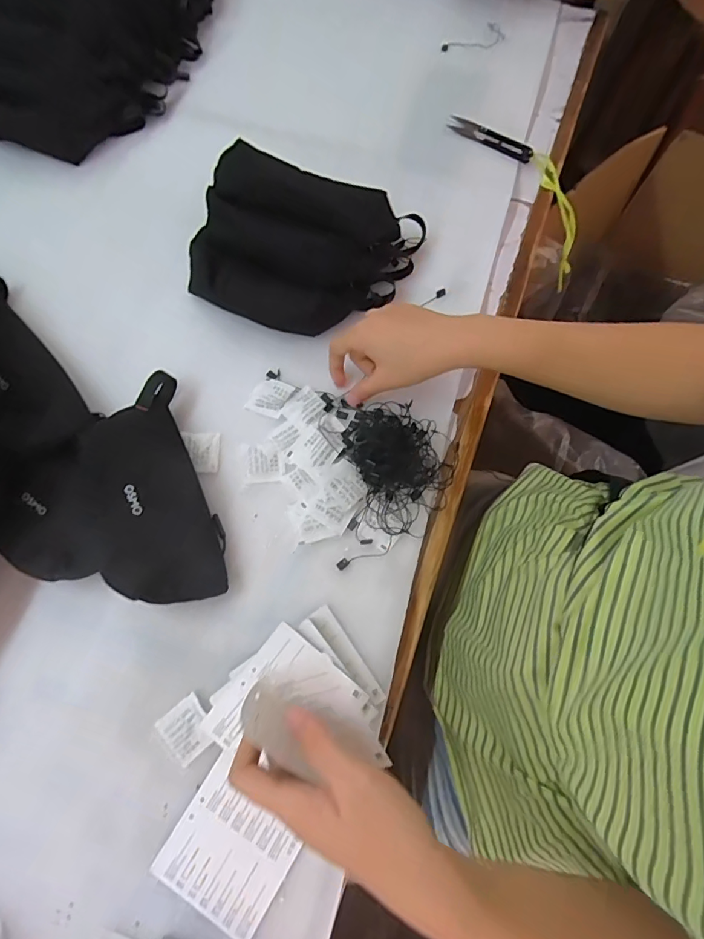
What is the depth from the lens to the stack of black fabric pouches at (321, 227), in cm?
46.9
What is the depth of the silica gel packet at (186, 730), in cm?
38.7
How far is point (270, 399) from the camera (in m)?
0.463
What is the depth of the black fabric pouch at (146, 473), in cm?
41.8
